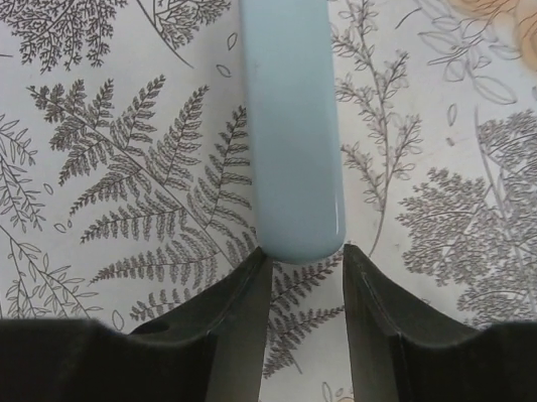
Range to the light blue bar stapler?
=> Around 12.1 cm.
What's the horizontal offset of the light blue bar stapler from the tool tip in this view?
=> Roughly 0.4 cm left for the light blue bar stapler.
